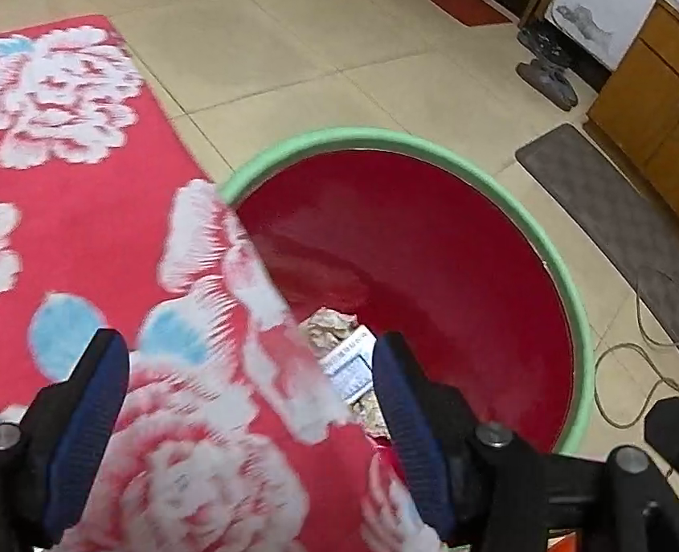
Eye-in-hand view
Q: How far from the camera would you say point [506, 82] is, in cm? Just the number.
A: 163.4
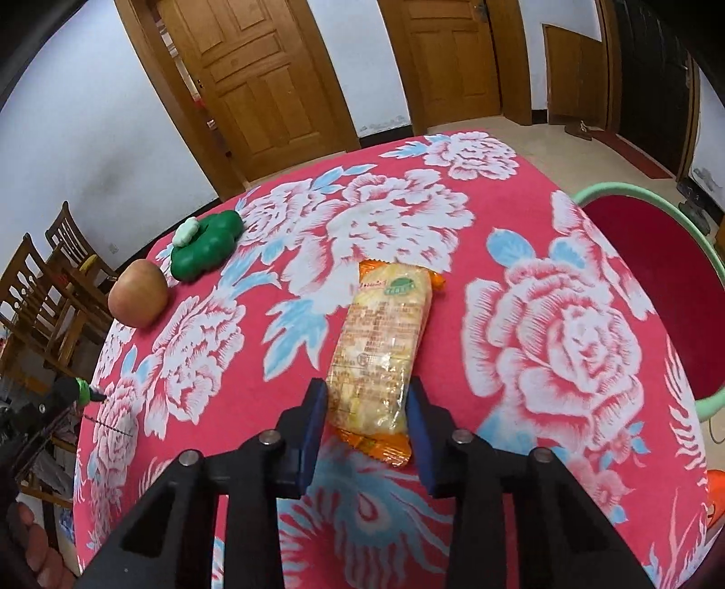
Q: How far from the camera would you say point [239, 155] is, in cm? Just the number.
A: 165.9
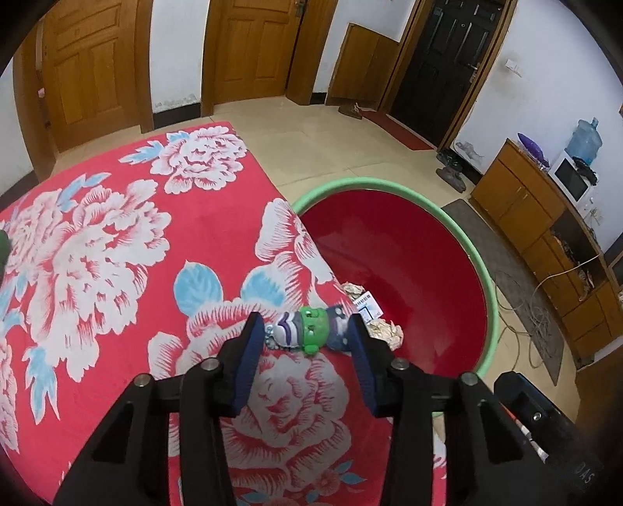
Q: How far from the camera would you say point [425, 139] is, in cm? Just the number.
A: 207.3
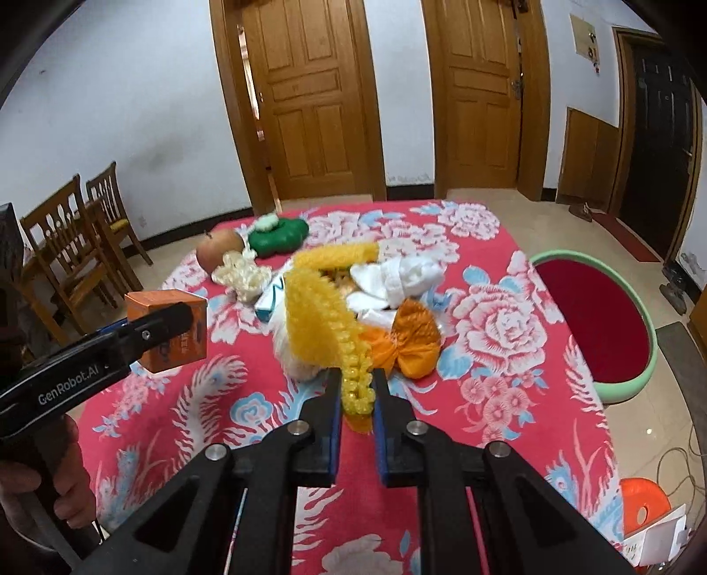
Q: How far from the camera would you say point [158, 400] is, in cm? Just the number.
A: 20.7
